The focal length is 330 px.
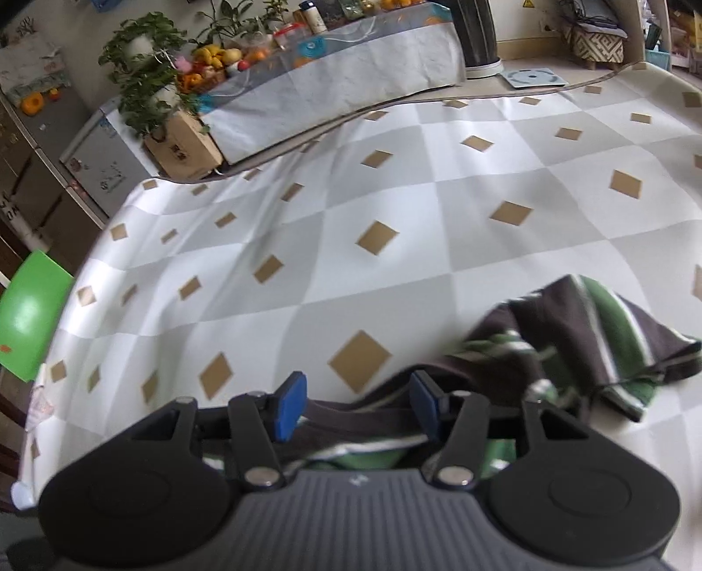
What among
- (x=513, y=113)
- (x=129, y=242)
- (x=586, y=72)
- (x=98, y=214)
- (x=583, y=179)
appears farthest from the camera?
(x=98, y=214)

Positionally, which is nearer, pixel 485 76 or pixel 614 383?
pixel 614 383

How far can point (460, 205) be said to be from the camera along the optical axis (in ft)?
1.284

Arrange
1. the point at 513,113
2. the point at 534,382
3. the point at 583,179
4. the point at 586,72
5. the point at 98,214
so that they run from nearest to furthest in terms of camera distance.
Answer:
the point at 534,382
the point at 583,179
the point at 513,113
the point at 586,72
the point at 98,214

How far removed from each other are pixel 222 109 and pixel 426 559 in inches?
65.44

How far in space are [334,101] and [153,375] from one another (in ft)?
4.374

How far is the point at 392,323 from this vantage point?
0.935 feet

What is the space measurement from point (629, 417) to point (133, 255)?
903 mm

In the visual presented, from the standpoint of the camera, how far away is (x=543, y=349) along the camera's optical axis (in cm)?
18.6

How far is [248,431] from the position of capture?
7.2 cm

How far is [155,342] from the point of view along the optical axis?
0.450 metres

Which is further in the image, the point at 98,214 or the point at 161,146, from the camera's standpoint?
the point at 98,214

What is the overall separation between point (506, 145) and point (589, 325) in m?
0.394

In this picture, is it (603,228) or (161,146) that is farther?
(161,146)

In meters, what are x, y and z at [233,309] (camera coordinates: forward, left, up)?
(0.419, 0.169, -0.008)

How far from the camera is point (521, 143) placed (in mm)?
441

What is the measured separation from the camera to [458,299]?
0.275 meters

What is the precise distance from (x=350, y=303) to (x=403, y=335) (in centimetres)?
8.4

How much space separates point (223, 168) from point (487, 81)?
51.97 inches

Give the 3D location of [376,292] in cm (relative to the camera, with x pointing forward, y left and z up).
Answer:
(33.8, -1.8, 1.1)

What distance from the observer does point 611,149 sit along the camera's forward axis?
0.340 m

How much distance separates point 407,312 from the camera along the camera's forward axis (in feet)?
0.950

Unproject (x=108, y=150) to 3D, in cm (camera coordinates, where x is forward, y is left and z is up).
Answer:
(117.0, 128.5, 78.4)
